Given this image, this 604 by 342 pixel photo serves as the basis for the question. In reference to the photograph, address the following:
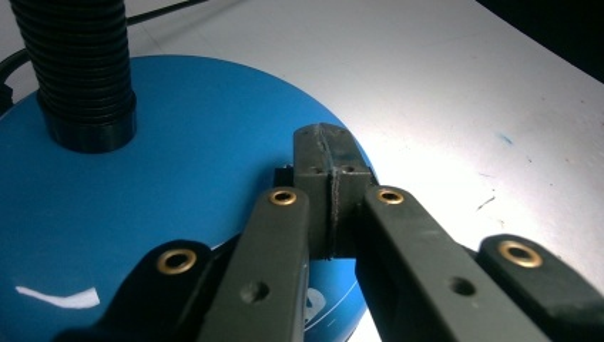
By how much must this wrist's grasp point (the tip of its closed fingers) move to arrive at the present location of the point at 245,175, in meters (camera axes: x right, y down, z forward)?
(-0.025, 0.006, 0.001)

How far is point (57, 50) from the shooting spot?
0.071 metres

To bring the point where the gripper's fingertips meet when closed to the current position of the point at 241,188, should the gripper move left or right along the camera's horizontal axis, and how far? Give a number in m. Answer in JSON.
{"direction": "left", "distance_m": 0.025}

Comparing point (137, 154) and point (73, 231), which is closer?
point (73, 231)

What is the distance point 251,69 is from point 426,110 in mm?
141

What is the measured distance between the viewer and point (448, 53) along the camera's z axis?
315mm

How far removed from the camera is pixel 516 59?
37.3 cm

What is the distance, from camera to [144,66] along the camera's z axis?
0.418 feet

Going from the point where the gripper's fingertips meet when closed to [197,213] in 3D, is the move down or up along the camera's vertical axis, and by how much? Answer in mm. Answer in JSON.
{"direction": "down", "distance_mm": 17}

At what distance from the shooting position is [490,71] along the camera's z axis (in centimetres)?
32.1

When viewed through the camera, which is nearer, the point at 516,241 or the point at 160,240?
the point at 516,241

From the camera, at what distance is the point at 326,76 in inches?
8.42

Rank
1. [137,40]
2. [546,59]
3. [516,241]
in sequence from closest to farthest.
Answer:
[516,241]
[137,40]
[546,59]

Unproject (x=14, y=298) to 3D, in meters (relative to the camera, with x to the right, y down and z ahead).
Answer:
(-0.066, 0.029, 0.070)

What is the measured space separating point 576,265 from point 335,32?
23.0 centimetres

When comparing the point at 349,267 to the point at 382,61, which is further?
the point at 382,61

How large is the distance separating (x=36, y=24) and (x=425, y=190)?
0.558 feet

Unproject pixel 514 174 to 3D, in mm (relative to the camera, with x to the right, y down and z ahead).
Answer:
(147, 2, 212)

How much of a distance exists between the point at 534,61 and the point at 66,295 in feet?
1.639

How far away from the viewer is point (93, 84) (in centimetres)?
8.0

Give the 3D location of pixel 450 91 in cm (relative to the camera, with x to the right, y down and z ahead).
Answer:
(12.6, -6.7, 26.1)

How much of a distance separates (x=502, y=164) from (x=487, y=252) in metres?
0.189

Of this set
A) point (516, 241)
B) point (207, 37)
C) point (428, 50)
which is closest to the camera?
point (516, 241)

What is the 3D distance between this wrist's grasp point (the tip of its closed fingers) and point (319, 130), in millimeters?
10

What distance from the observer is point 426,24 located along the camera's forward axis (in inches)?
13.70

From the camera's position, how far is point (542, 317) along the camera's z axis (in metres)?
0.047

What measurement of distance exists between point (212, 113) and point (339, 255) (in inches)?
2.97
